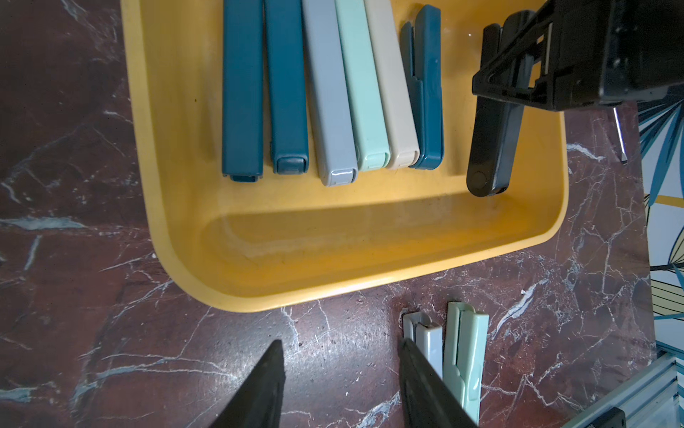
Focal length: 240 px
### Nearer to camera: the point at <586, 254>, or the point at <205, 194>?
point at <205, 194>

### The point at <205, 196> or the point at <402, 160>: which one is farther away from the camera?
point at <402, 160>

### What's the z-distance of the point at <539, 119> from the camera? (Unit: millimeters)
255

### From the viewpoint of this shot, is the point at <243, 97> under 300 mm away? Return a boolean.
true

### the camera and the point at <384, 65> more than 350 mm apart? Return a boolean.
false

### how far apart the point at <402, 160> and the point at <205, 194>
(Unit: millimeters)
166

